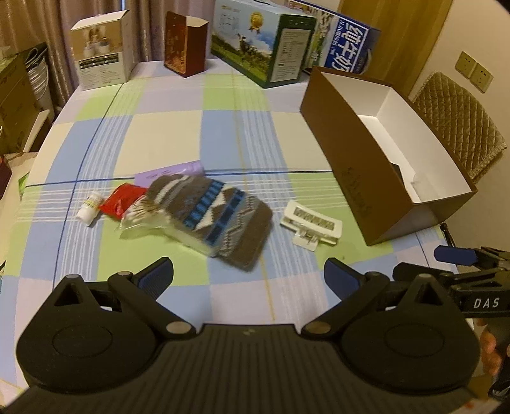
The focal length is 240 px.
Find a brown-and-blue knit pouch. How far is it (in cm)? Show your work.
Position in the image: (220, 217)
Opposite edges: (154, 181), (264, 241)
Span in pixels = √((264 - 154)² + (241 - 181)²) = 125 px
Physical span ≈ 14.4 cm
Depth = focal length × physical span / span in pixels = 240 × 14.4 / 125 = 27.6 cm
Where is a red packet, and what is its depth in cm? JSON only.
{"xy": [123, 201], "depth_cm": 28.9}
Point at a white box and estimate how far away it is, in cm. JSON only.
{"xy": [102, 60], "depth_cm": 41.3}
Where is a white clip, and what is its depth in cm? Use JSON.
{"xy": [311, 224], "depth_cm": 31.1}
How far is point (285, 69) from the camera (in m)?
0.524
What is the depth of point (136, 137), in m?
0.392
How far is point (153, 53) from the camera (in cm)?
116.9
